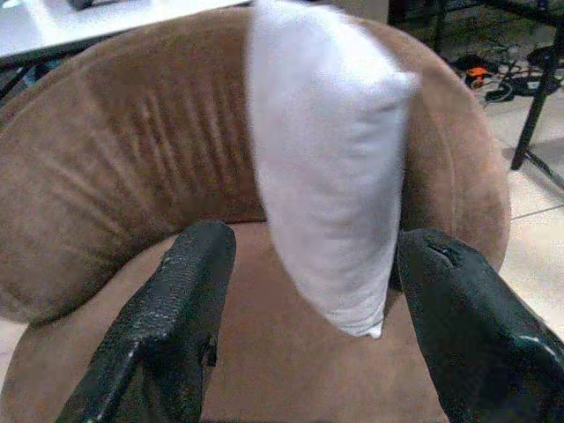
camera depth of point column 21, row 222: 22.2 in
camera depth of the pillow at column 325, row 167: 14.5 in
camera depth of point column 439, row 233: 3.7 in
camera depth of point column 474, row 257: 3.0 in
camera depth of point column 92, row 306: 25.3 in
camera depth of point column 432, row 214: 18.9 in
